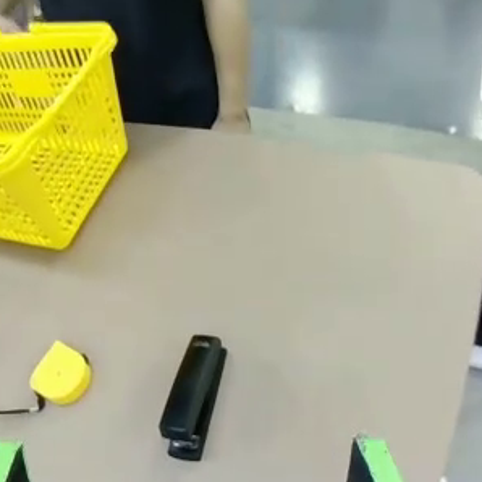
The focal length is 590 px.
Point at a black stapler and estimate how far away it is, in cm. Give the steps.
Location: (194, 388)
Opposite edges: (177, 456), (206, 335)
Span in the image = √((206 − 177)² + (456 − 335)²) = 124 px
Physical span ≈ 11.9 cm
Depth = focal length × physical span / span in the image = 590 × 11.9 / 124 = 56.6 cm
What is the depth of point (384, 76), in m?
2.180
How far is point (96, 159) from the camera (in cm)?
73.1
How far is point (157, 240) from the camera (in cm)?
70.4
